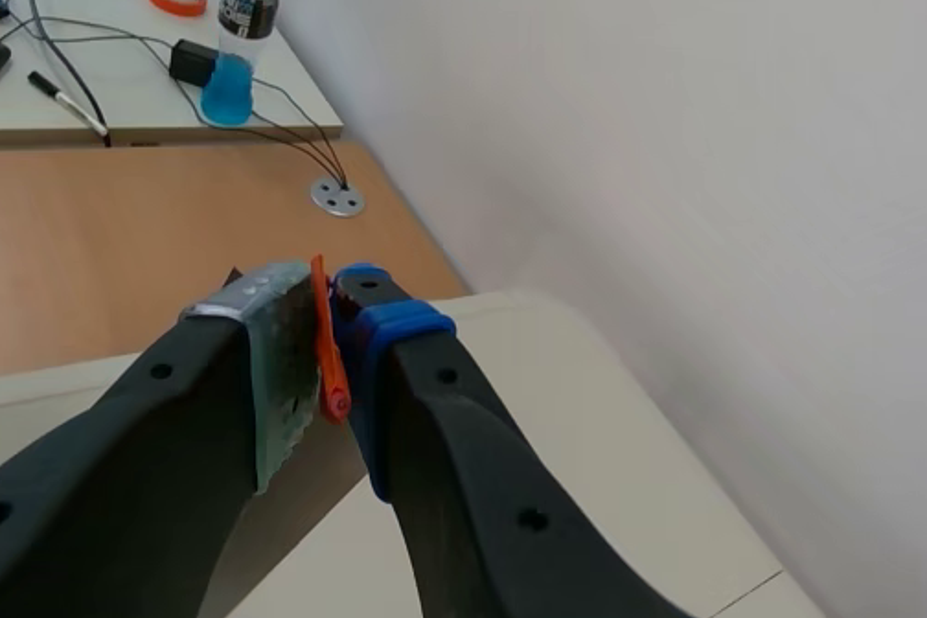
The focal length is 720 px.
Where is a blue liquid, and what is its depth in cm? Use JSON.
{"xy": [227, 102], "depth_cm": 97.5}
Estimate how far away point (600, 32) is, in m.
0.71
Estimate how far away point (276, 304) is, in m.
0.11
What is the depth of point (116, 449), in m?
0.07
